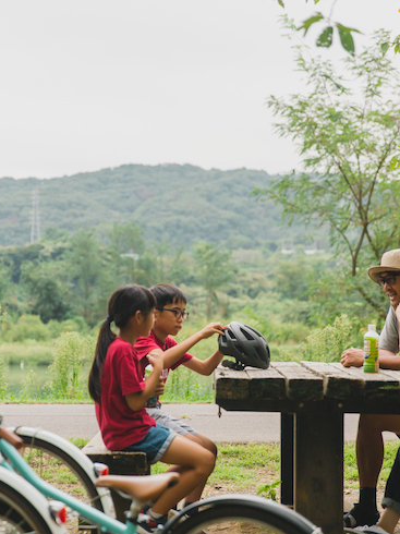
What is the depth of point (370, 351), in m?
3.160
